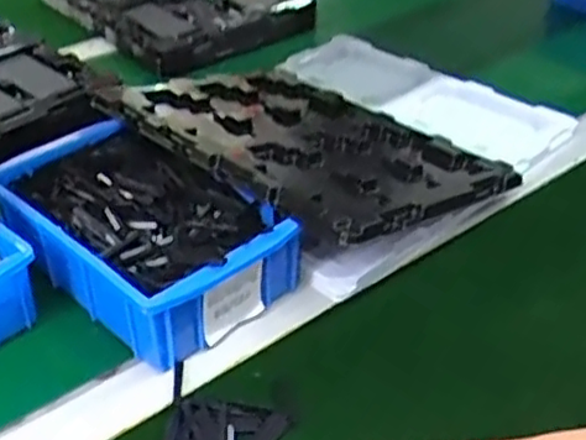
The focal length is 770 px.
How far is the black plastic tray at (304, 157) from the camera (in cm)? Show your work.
Opposite edges: (93, 82), (519, 183)
True size: about 34.8 cm
Apparent size = sqrt((519 - 93)^2 + (183 - 82)^2) = 438 px
Distance from the camera = focal length * true size / apparent size = 770 * 34.8 / 438 = 61.2 cm
